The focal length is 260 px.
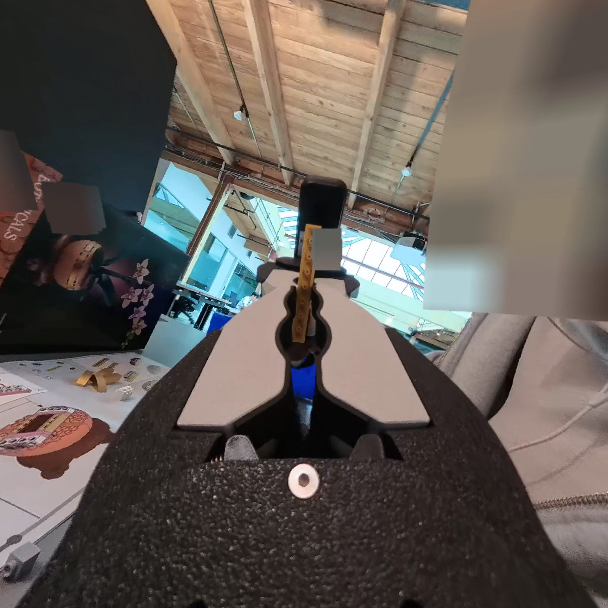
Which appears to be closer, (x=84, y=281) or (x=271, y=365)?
(x=271, y=365)

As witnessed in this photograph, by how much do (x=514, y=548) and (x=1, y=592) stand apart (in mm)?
180

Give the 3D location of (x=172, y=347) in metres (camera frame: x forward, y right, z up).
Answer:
(0.554, -0.286, -0.095)

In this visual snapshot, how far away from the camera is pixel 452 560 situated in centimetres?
4.0

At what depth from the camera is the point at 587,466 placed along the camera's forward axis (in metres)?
0.166

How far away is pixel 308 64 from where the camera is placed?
2.742 meters

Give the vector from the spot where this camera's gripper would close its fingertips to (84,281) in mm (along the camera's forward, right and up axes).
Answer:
(166, -267, 18)

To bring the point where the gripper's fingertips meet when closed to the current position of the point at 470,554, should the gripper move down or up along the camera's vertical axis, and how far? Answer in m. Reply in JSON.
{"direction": "down", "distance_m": 0.049}

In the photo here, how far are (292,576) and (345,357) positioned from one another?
0.171 ft

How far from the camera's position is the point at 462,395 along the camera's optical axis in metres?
0.070

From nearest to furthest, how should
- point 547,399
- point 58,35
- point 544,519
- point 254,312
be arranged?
point 254,312 → point 544,519 → point 547,399 → point 58,35

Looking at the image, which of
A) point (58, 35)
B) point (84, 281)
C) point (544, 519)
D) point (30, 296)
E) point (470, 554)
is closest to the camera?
point (470, 554)

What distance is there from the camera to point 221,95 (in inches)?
144.21

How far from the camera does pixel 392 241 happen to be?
4482 mm

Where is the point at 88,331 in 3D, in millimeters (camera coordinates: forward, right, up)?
(342, -289, -37)

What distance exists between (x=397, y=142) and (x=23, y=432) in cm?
394.3

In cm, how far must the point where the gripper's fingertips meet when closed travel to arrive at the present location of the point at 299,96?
395.8

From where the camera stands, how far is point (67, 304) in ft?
0.989

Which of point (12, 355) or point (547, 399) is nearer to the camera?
point (547, 399)

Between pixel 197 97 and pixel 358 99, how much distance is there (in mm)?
2261

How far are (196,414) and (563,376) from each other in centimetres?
29.6

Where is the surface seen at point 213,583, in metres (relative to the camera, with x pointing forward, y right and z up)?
(0.038, -0.014, -0.042)

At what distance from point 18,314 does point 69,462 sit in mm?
188

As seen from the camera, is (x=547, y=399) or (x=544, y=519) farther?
(x=547, y=399)

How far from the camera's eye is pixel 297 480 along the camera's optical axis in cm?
5.2

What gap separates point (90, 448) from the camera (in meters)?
0.183

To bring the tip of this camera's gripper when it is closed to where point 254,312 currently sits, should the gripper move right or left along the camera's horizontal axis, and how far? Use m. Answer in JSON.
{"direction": "left", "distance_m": 0.021}
